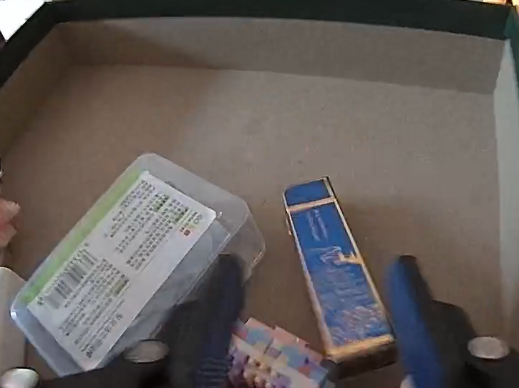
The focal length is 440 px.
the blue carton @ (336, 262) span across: 21 mm
